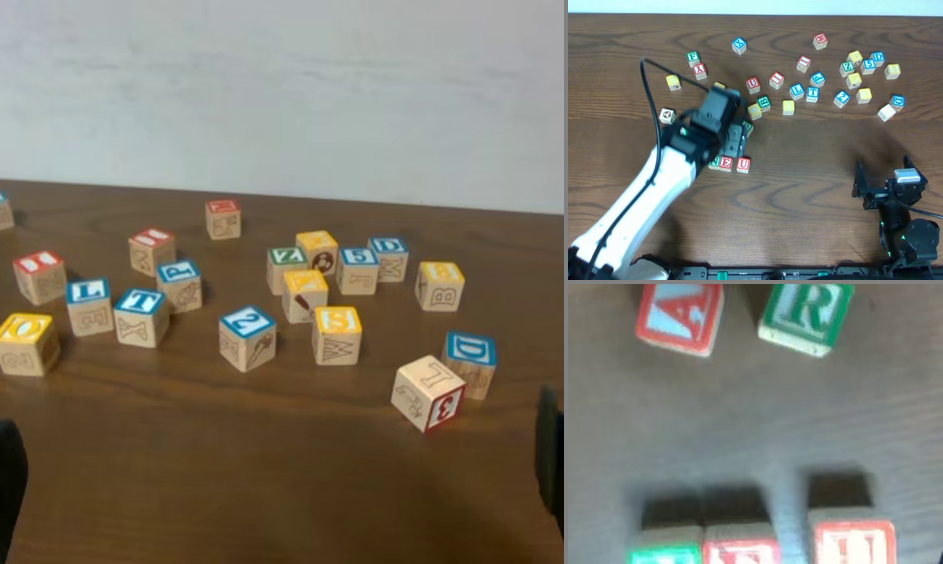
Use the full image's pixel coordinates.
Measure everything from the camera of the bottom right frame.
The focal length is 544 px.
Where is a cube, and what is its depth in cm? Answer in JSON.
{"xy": [680, 309], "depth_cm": 21.5}
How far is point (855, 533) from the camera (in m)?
0.211
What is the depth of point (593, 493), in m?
0.244
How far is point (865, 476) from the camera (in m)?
0.241
